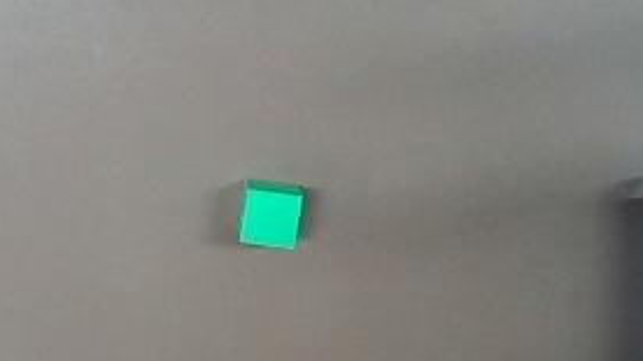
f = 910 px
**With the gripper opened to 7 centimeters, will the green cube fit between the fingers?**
yes

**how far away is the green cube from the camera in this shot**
56.9 centimeters

